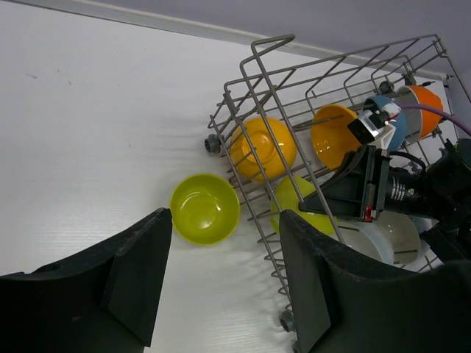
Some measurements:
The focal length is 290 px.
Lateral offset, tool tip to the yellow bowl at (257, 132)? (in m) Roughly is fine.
right 0.04
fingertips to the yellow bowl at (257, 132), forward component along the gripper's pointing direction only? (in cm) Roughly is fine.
25
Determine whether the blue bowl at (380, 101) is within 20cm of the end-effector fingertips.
no
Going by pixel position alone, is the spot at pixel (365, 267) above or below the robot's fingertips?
below
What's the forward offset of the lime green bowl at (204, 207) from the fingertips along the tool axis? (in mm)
189
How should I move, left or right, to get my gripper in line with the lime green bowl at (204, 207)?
left
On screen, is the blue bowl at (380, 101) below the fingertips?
no
